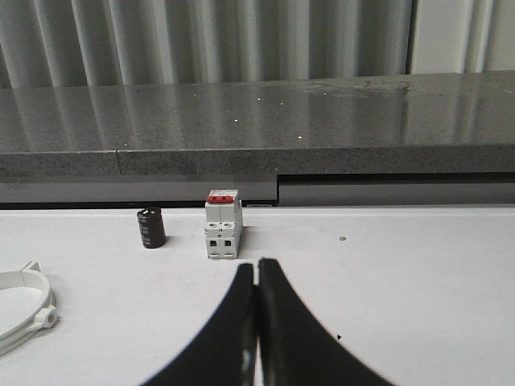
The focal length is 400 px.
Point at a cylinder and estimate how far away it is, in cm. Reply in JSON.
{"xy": [149, 217], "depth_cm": 49.3}
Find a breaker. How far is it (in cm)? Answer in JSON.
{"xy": [224, 225], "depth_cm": 46.9}
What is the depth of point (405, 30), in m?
1.088
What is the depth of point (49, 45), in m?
1.156
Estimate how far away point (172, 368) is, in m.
0.066
